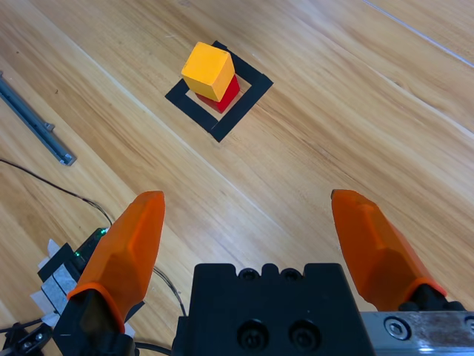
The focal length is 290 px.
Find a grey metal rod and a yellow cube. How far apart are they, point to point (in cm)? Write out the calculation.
Grey metal rod: pixel (33, 119), depth ≈ 39.8 cm
Yellow cube: pixel (208, 68), depth ≈ 29.7 cm
Offset in the image plane ≈ 25.4 cm
Depth offset = 39.8 − 29.7 = 10.1 cm
Straight-line distance = √(offset in the image plane² + depth offset²) = √(25.4² + 10.1²) = 27.3 cm
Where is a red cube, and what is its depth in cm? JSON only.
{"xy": [226, 98], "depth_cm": 34.9}
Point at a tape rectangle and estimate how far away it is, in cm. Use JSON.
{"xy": [241, 106], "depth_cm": 36.7}
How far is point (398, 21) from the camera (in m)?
0.352
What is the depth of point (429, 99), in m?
0.331
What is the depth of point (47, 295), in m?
0.347
